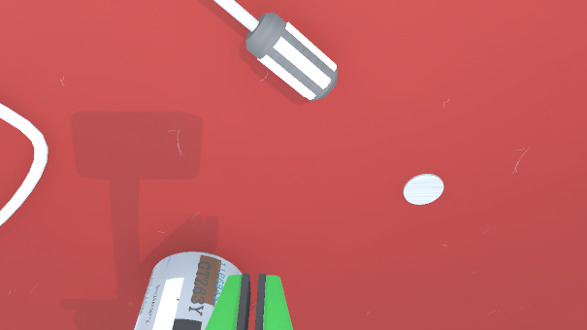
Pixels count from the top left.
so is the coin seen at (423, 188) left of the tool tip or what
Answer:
no
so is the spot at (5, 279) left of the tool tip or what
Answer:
yes
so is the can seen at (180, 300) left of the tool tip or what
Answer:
yes
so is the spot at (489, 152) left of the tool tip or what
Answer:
no
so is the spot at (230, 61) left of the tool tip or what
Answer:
yes
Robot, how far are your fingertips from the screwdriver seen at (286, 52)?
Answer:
Measured at the fingertips, my distance to the screwdriver seen at (286, 52) is 0.102 meters.
